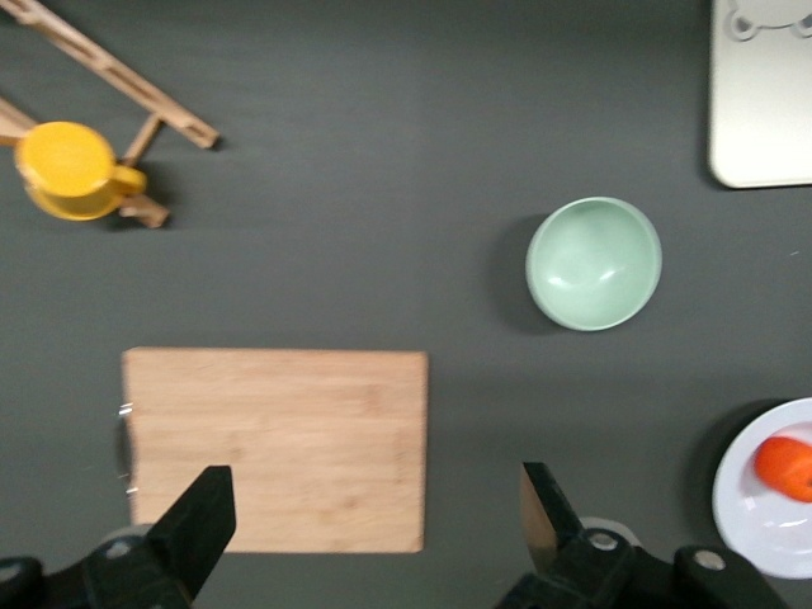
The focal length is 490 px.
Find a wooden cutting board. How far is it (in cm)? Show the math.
Position in the image: (317, 430)
Endpoints: (132, 449), (424, 452)
Size in the image = √((424 − 132)² + (452 − 449)²) = 292 px
Physical size ≈ 33.4 cm
Depth = focal length × physical size ÷ size in the image = 490 × 33.4 ÷ 292 = 56.0 cm
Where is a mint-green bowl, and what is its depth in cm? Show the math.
Position in the image: (593, 254)
Endpoints: (593, 197), (593, 330)
Size in the image = 330 − 197 = 133 px
Physical size ≈ 14.0 cm
Depth = focal length × physical size ÷ size in the image = 490 × 14.0 ÷ 133 = 51.6 cm
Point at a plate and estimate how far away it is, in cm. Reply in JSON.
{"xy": [763, 525], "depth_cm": 58.6}
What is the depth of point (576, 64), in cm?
52.7
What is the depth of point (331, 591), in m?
0.593
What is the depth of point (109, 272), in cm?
53.8
